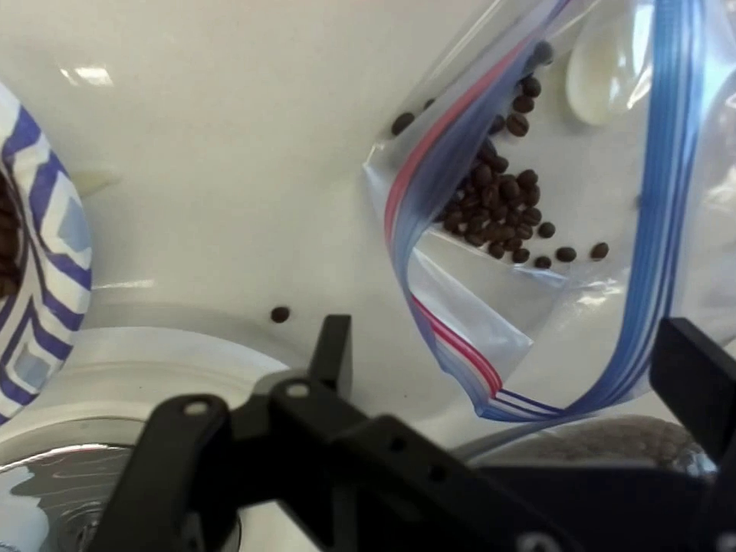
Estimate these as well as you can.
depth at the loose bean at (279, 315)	246 millimetres
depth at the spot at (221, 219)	222 millimetres
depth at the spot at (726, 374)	122 millimetres
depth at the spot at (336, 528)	99 millimetres
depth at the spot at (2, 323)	199 millimetres
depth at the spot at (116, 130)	199 millimetres
